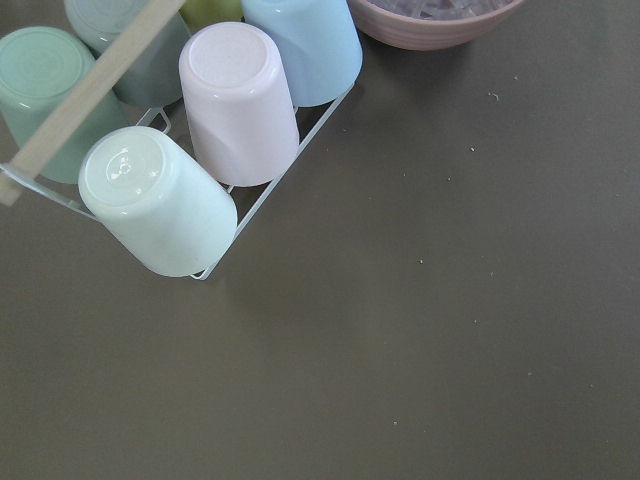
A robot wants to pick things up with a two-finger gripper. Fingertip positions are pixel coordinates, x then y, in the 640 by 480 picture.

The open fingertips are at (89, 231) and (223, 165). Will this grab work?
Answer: Yes

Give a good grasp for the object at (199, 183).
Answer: [[97, 229], [205, 155]]

